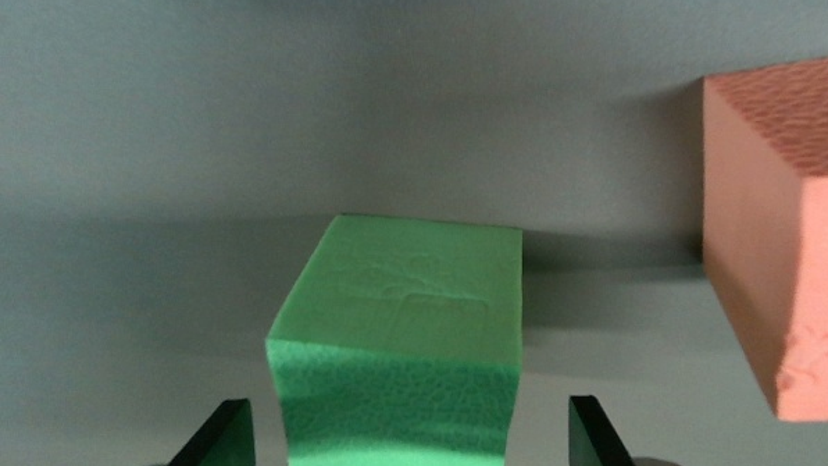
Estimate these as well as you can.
Input: Would lining up on the orange block mean heading right?
[1] Yes
[2] No
Output: [1] Yes
Input: how far up or down should you move the gripper, in its own frame, to line up on the orange block?
[1] up: 0.061 m
[2] down: 0.061 m
Output: [1] up: 0.061 m
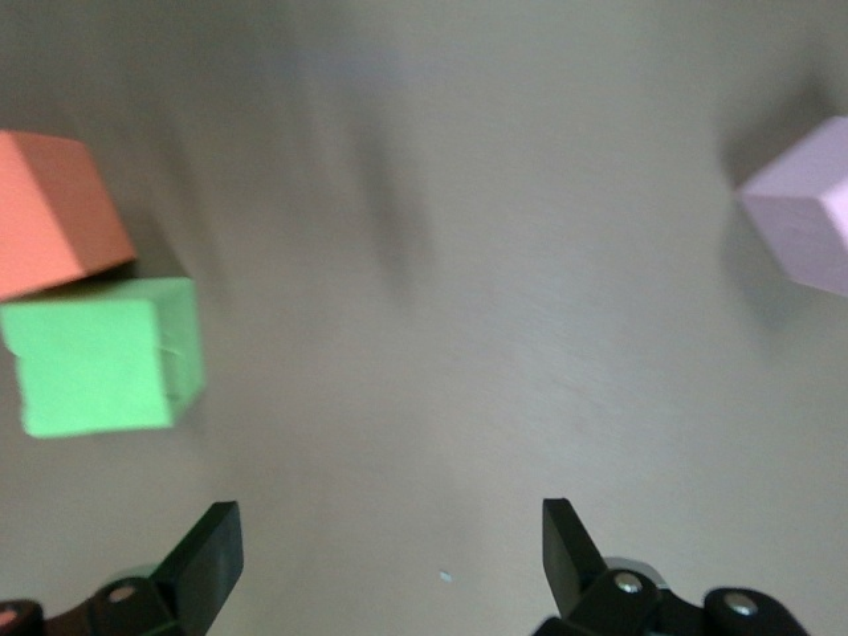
Input: Would lining up on the green block at 107,358 mean heading right?
[1] No
[2] Yes
Output: [1] No
Input: how far up or down should you move the gripper, in its own frame, to line up on the orange block at 60,211?
[1] down: 0.098 m
[2] up: 0.098 m
Output: [2] up: 0.098 m
